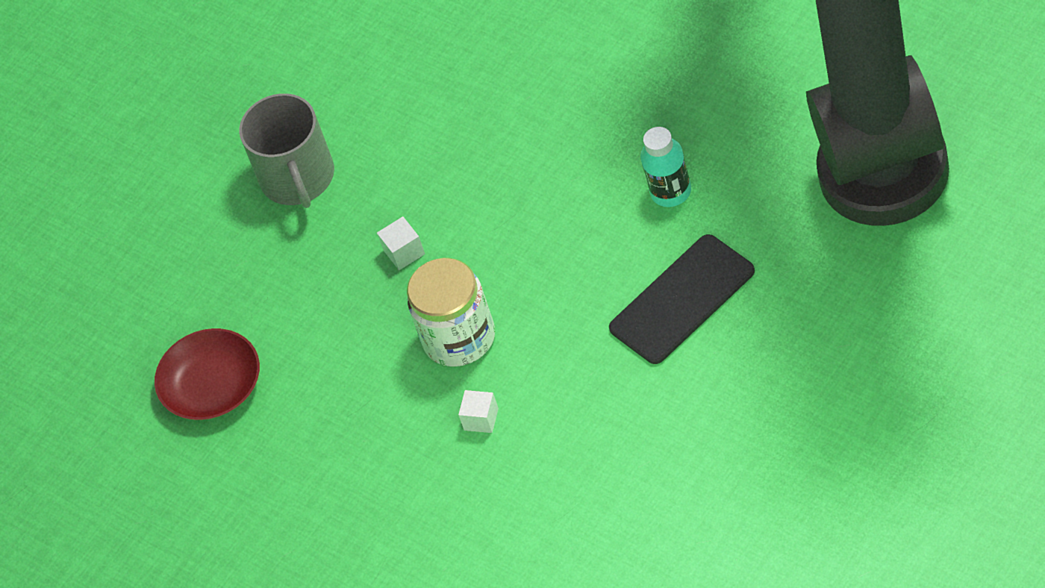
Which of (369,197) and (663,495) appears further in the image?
(369,197)

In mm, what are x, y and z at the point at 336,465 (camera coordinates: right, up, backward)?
(-197, -182, -4028)

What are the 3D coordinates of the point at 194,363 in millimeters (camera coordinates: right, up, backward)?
(-355, -75, -4131)

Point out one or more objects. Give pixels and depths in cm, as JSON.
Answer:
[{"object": "mug", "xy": [287, 149], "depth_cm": 427.3}, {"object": "bowl", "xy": [207, 374], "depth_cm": 412.0}]

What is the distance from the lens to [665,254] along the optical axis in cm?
410.3

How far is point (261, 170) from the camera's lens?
419.1 centimetres

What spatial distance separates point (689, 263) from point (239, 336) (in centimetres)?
49.2

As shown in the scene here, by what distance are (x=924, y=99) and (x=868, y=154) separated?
81 mm

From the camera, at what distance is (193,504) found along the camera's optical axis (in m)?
4.03

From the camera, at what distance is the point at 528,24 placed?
431.5cm

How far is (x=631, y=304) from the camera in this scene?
406.5cm

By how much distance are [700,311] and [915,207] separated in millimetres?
254

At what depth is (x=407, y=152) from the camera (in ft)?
13.93

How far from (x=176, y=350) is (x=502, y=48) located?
518 millimetres

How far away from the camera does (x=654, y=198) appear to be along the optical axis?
4.13m

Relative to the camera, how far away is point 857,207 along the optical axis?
4.05m
